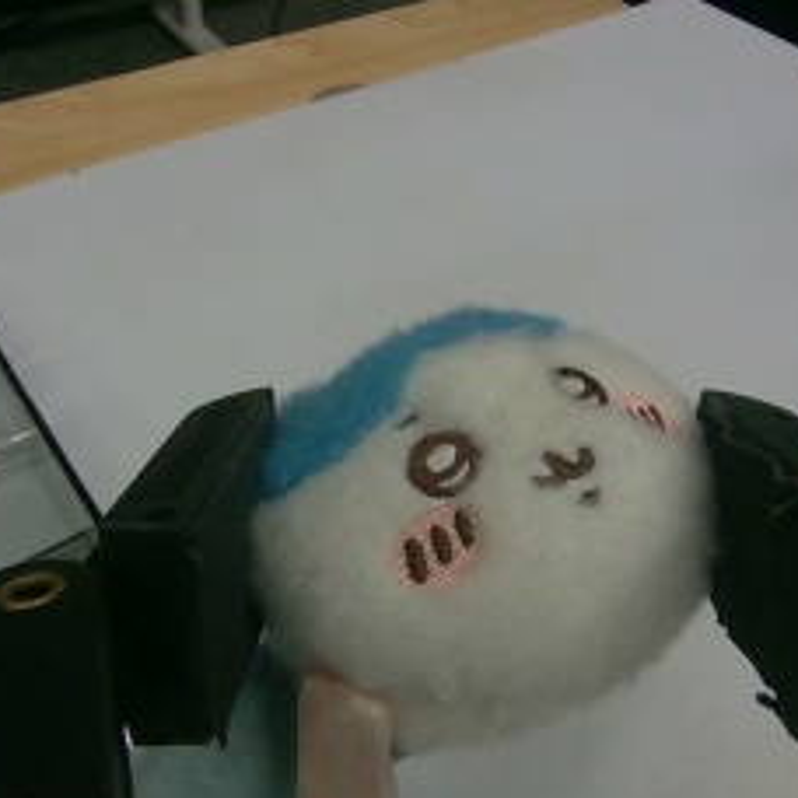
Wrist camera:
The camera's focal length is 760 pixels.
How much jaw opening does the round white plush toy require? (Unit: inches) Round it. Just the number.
2
